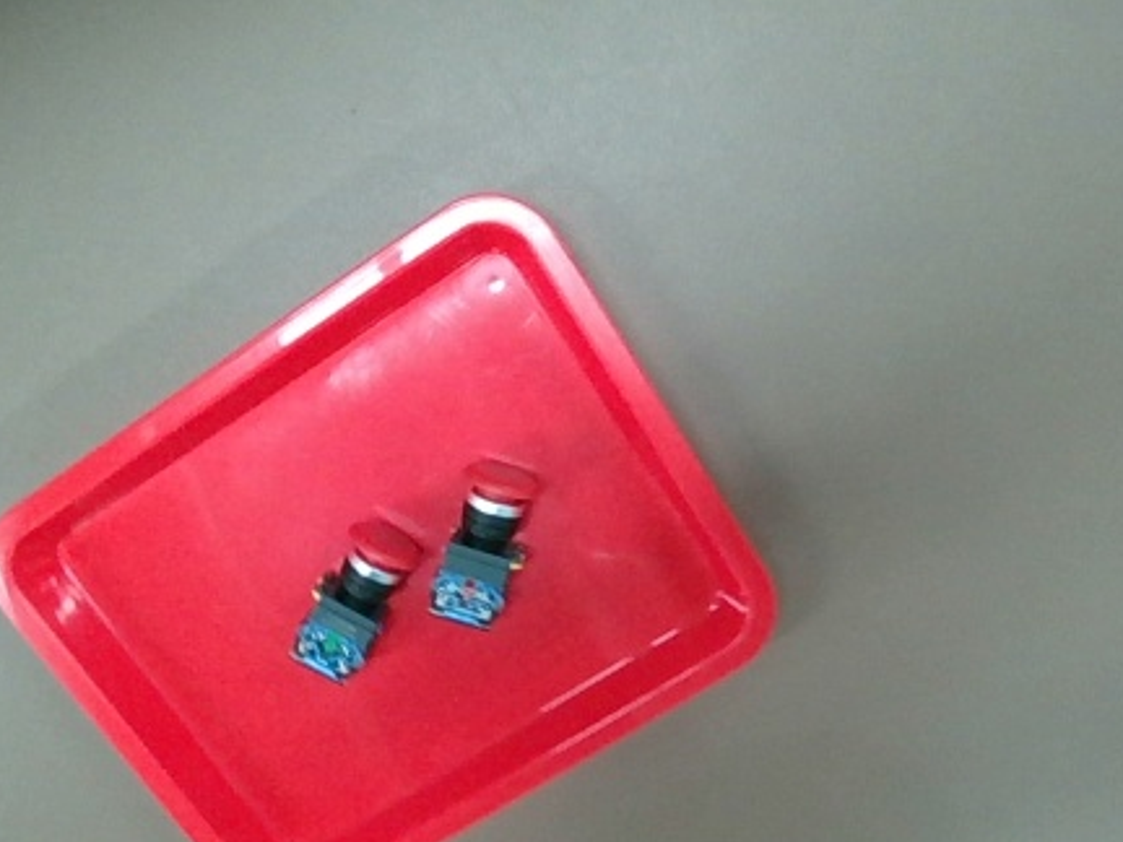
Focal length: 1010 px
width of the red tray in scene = 0.328 m.
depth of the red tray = 0.525 m.
